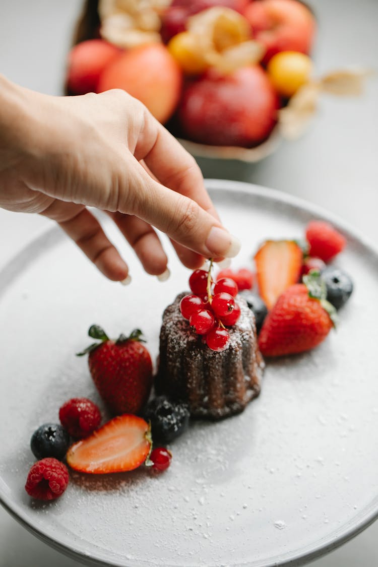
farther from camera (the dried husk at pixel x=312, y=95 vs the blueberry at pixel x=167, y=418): dried husk
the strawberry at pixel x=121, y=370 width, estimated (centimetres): 3
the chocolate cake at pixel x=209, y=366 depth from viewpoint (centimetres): 38
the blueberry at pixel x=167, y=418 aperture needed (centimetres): 2
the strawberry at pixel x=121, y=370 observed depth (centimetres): 38
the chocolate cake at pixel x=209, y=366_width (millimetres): 49
